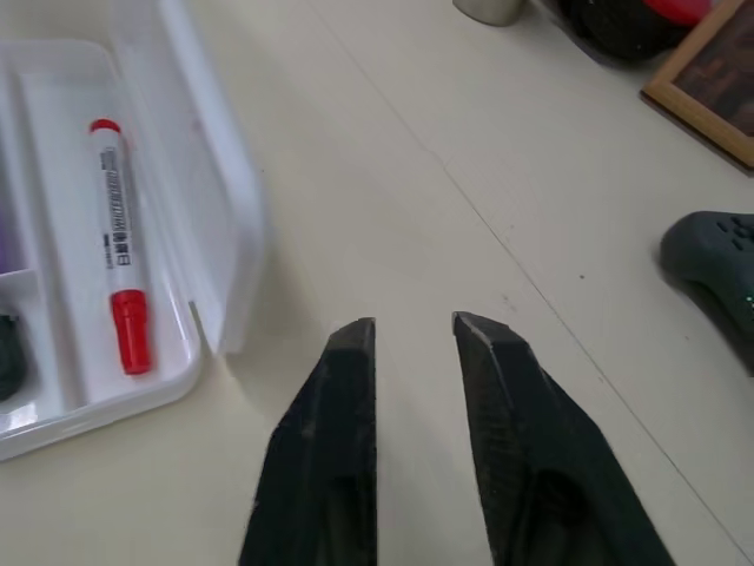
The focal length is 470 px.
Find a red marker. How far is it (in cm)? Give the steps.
Location: (121, 258)
Edge pixels: (104, 249), (133, 244)
Apparent size = sqrt((133 - 104)**2 + (249 - 244)**2) = 29 px
Physical size ~ 1.1 cm
Distance = focal length * physical size / apparent size = 470 * 1.1 / 29 = 17.8 cm
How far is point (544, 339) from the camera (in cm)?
23.6
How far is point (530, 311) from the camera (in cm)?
24.2
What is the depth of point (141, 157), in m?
0.215
